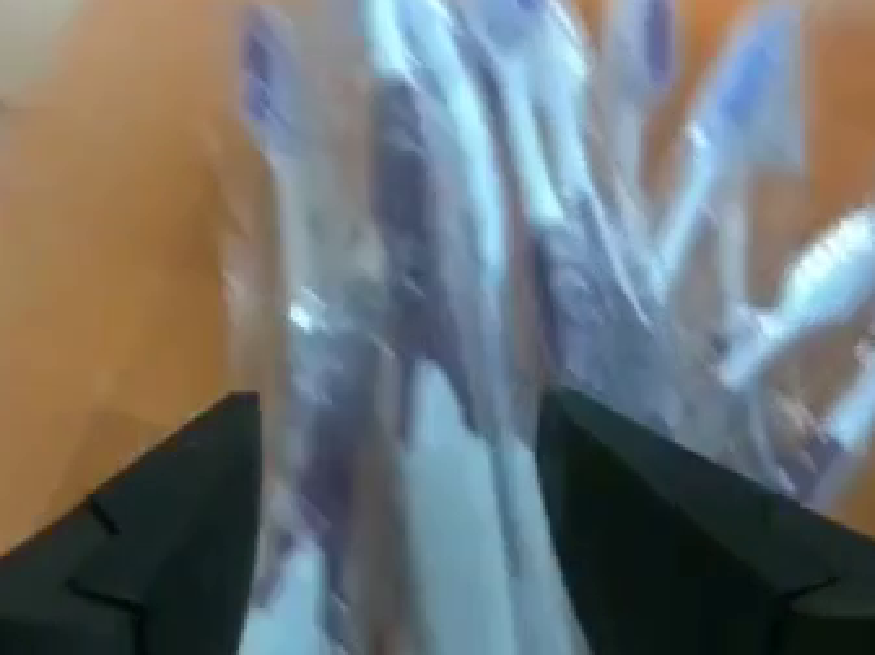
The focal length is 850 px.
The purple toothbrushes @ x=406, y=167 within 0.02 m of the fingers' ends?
no
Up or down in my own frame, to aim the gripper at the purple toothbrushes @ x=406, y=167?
up
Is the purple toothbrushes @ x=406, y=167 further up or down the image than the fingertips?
up
